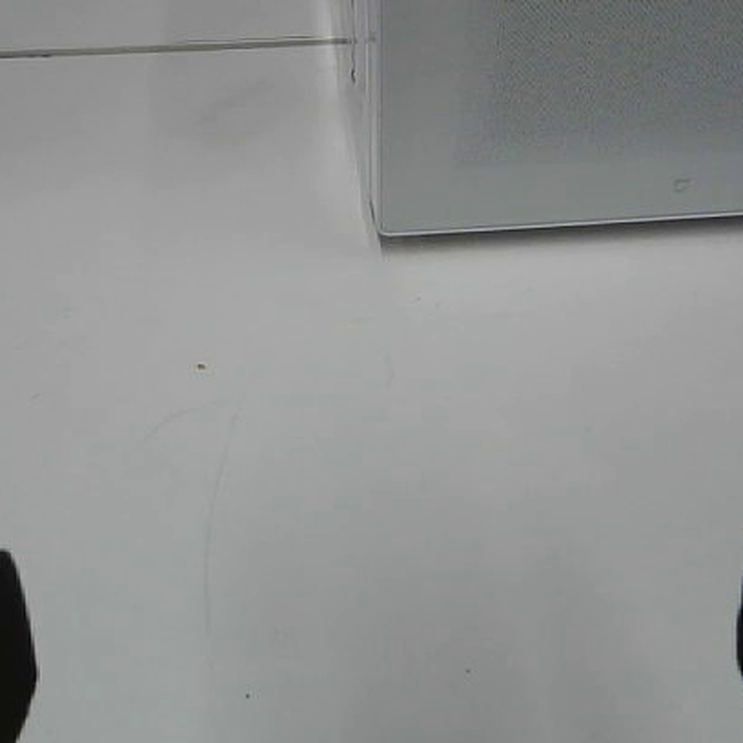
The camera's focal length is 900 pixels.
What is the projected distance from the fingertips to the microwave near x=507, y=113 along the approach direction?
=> 15.4 in
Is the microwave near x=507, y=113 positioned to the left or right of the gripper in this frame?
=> Right
